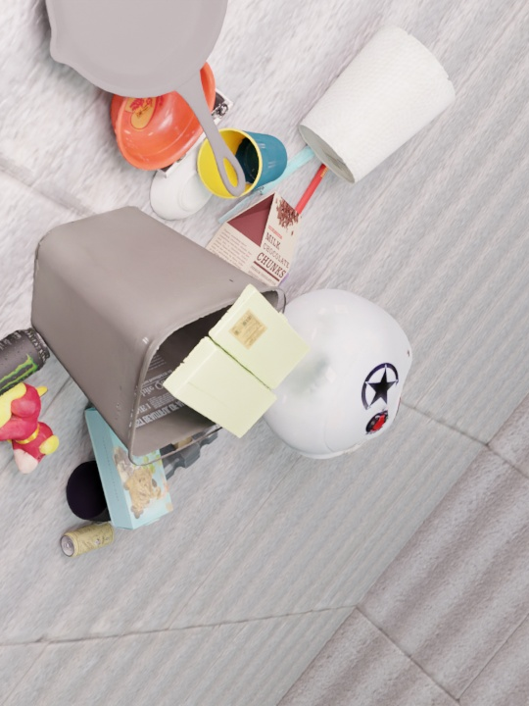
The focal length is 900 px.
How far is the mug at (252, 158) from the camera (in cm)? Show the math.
Edge pixels: (196, 163), (287, 163)
Physical size ≈ 10.7 cm
Apparent size = 287 − 196 = 91 px
Distance from the camera = focal length × physical size / apparent size = 900 × 10.7 / 91 = 105.8 cm
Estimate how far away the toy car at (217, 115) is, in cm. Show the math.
Edge pixels: (227, 96), (165, 176)
Physical size ≈ 11.2 cm
Apparent size = √((227 − 165)² + (176 − 96)²) = 101 px
Distance from the camera = focal length × physical size / apparent size = 900 × 11.2 / 101 = 99.8 cm
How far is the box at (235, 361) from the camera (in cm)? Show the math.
Edge pixels: (283, 314), (197, 413)
Physical size ≈ 13.8 cm
Apparent size = √((283 − 197)² + (413 − 314)²) = 131 px
Distance from the camera = focal length × physical size / apparent size = 900 × 13.8 / 131 = 94.8 cm
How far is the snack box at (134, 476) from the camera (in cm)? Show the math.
Edge pixels: (92, 407), (122, 529)
Physical size ≈ 17.1 cm
Apparent size = √((122 − 92)² + (529 − 407)²) = 126 px
Distance from the camera = focal length × physical size / apparent size = 900 × 17.1 / 126 = 122.1 cm
